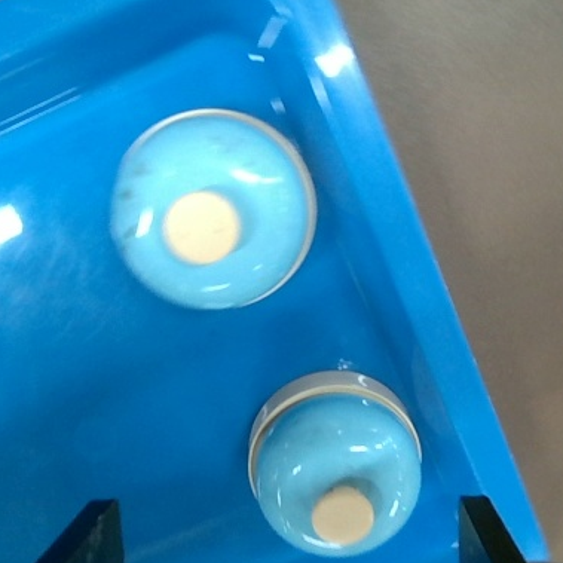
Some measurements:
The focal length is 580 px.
Along the gripper's pointing direction, the tray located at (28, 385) lies ahead of the fingertips by 0.05 m.
The lateral shift required before the jaws line up with the tray is 0.10 m to the left.
